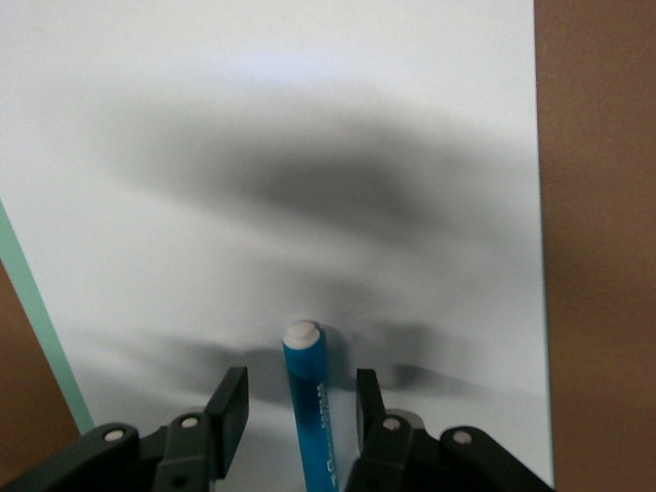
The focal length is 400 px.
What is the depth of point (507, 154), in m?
0.143
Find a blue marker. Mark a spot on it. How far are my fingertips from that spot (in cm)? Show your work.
Where the fingertips would meet: at (304, 392), depth ~ 16.4 cm
Blue marker: at (306, 395), depth ~ 15.8 cm
Ahead = object depth - fingertip depth = 15.8 - 16.4 = -0.6 cm
Right of the fingertips ~ 0.1 cm
Down from the fingertips ~ -0.1 cm
Straight-line distance = sqrt(ahead**2 + right**2 + down**2) = sqrt((-0.6)**2 + 0.1**2 + (-0.1)**2) = 0.6 cm
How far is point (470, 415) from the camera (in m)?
0.176
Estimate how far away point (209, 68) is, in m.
0.141
